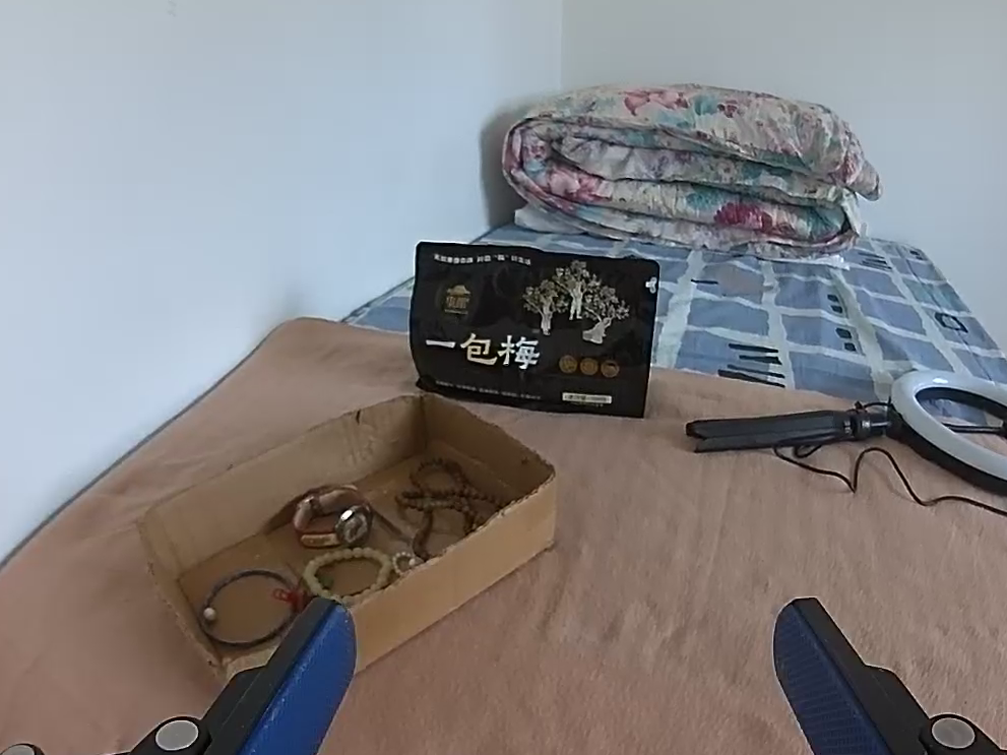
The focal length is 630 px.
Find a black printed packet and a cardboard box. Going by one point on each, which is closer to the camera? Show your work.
Black printed packet: pixel (523, 327), depth: about 57.9 cm
Cardboard box: pixel (224, 524), depth: about 40.5 cm
Comparison: 40.5 < 57.9
Answer: cardboard box
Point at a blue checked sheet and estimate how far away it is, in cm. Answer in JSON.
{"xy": [844, 322], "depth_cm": 88.9}
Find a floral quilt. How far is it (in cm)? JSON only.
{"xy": [692, 167], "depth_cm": 110.4}
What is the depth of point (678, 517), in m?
0.474
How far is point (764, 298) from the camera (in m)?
0.952
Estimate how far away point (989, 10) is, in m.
1.033
